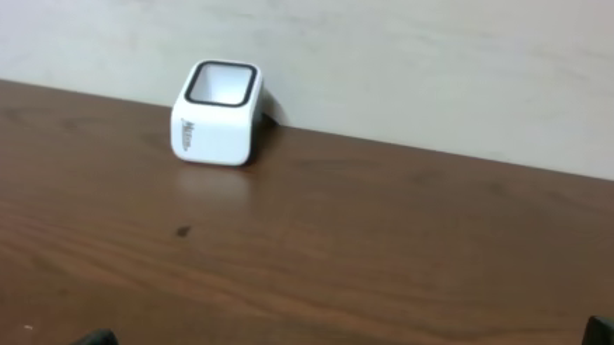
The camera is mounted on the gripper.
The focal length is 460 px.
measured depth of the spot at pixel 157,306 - 32 centimetres
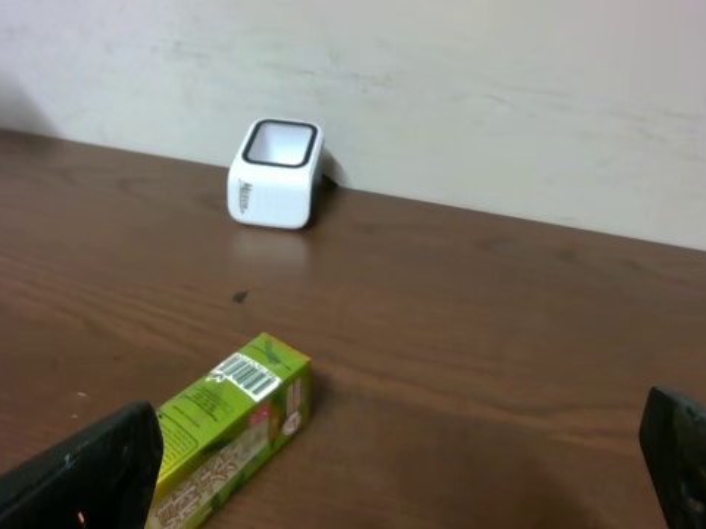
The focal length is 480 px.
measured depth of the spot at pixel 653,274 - 47 centimetres
